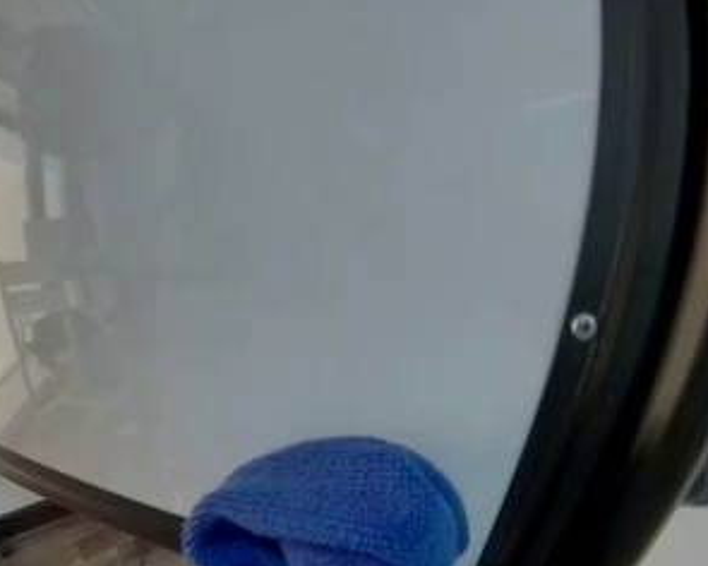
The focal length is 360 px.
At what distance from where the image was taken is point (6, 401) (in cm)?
13.5

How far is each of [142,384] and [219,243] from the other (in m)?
0.06

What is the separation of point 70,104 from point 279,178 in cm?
8.7

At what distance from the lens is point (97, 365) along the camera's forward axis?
0.12 meters

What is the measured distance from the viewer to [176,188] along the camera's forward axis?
0.10 m

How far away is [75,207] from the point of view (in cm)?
11.0

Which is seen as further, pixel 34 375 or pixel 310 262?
pixel 34 375

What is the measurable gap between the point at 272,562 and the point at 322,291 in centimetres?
7.0

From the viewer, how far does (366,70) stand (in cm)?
8.2

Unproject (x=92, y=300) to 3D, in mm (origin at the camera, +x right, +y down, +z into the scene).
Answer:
(-93, 2, 113)

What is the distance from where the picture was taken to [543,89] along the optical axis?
7.0 centimetres

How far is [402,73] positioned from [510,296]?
54 mm

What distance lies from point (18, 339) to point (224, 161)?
12.9 centimetres

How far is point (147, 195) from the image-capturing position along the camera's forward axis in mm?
104

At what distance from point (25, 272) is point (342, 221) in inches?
5.24

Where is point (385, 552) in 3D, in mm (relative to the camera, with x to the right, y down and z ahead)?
(8, 60, 66)

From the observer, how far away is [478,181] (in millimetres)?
76

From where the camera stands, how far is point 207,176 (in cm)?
9.8

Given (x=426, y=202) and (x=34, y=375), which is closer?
(x=426, y=202)

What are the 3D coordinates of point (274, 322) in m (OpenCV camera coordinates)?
(-0.021, 0.010, 0.094)
